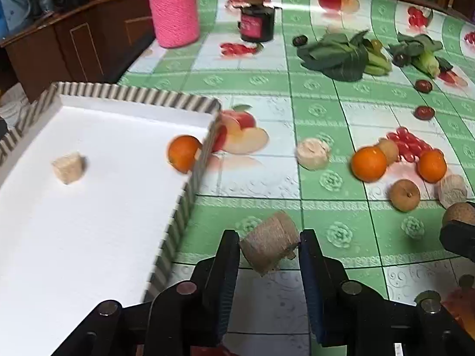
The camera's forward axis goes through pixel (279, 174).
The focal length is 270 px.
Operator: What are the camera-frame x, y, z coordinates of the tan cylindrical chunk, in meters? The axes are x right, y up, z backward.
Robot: (0.000, -0.031, -0.109)
